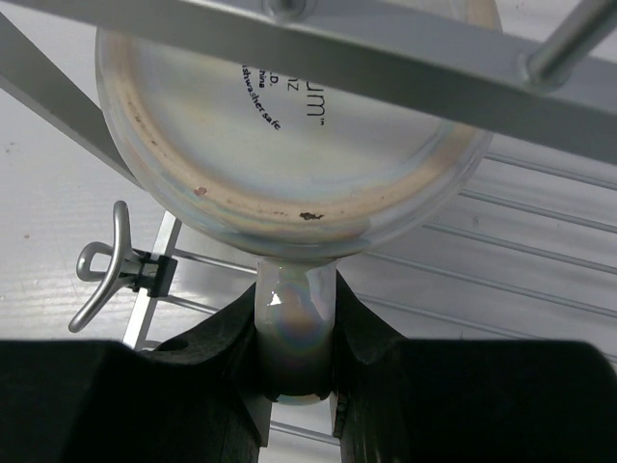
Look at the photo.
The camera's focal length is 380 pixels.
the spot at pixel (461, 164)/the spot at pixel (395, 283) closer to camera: the spot at pixel (461, 164)
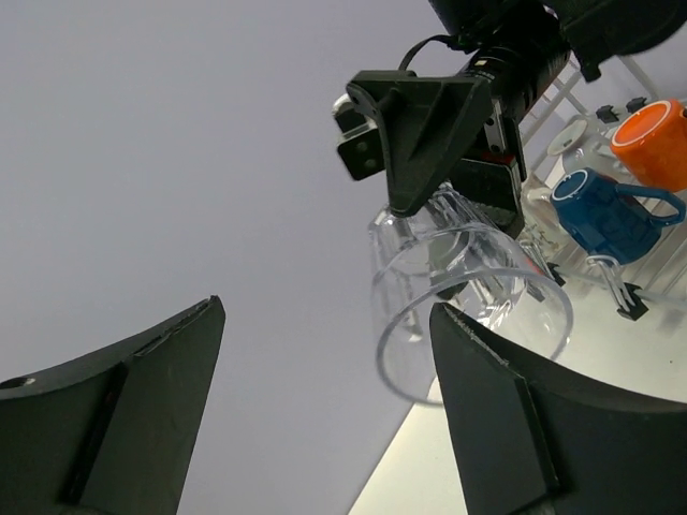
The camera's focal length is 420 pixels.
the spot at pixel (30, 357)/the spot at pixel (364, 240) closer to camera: the spot at pixel (30, 357)
